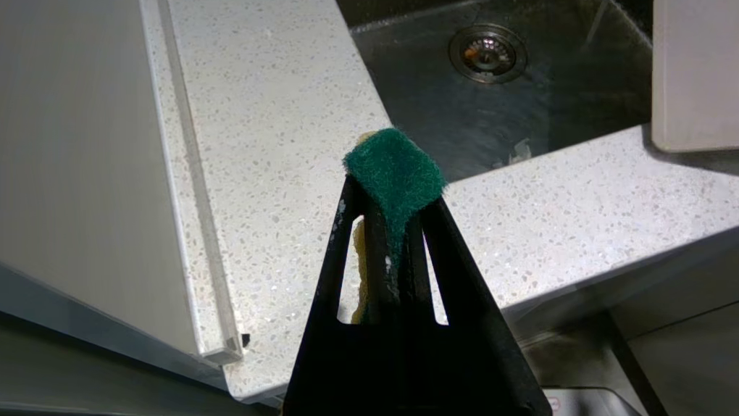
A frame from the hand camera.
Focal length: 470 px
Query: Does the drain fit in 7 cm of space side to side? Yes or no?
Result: No
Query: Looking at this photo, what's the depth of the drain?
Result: 72.3 cm
